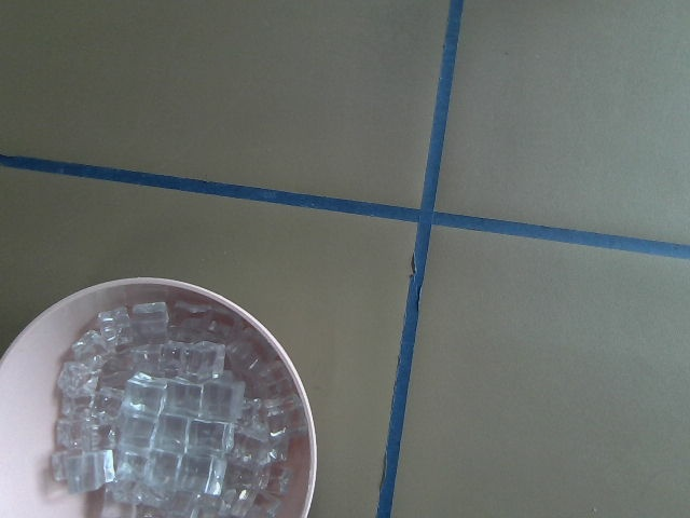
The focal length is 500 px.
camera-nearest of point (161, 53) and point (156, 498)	point (156, 498)
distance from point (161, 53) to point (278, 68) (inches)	4
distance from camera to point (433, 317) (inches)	15
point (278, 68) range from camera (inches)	15
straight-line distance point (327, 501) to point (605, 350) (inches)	9
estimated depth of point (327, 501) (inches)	15
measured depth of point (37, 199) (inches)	16
